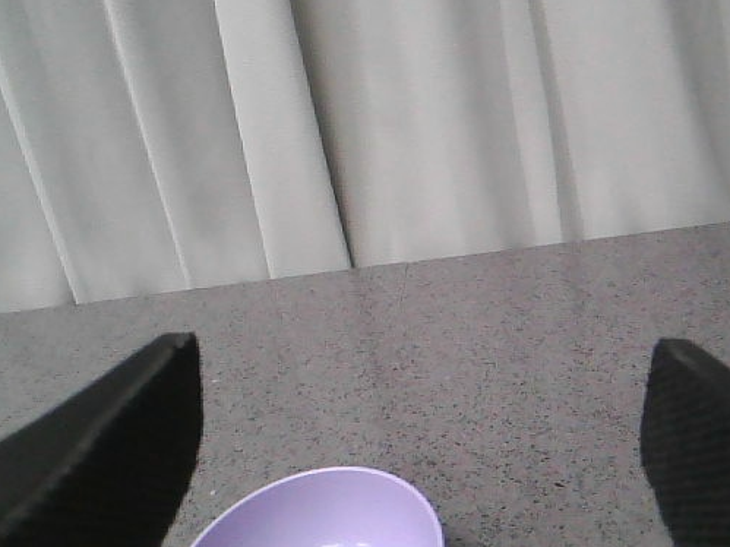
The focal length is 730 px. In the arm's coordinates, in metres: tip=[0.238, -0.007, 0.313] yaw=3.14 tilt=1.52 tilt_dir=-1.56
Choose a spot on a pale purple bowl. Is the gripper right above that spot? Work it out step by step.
Pale purple bowl: pixel (331, 524)
Spot straight below the gripper: below the image
Offset right in the image ~ -0.092 m
Offset up in the image ~ 0.201 m
Image right, in the arm's axes = (cos(yaw), sin(yaw)) = (cos(3.14), sin(3.14)) = (-1.000, 0.002)
Image up, in the arm's axes = (-sin(yaw), cos(yaw)) = (-0.002, -1.000)
Move = offset right * image right + offset up * image up = -0.092 * (-1.000, 0.002) + 0.201 * (-0.002, -1.000) = (0.092, -0.201) m
New position = tip + move = (0.238, -0.007) + (0.092, -0.201) = (0.330, -0.208) m
Length of the move = sqrt(0.092**2 + (-0.201)**2) = 0.221 m
Lined up (within 0.02 m)? 0.221 >= 0.02, so no
